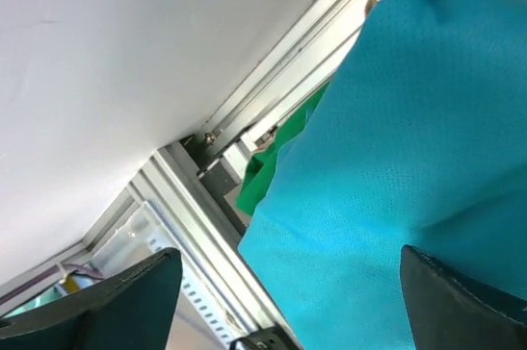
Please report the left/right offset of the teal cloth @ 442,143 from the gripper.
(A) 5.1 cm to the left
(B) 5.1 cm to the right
(B) 5.1 cm to the right
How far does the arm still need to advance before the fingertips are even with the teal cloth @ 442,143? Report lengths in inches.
0.6 in
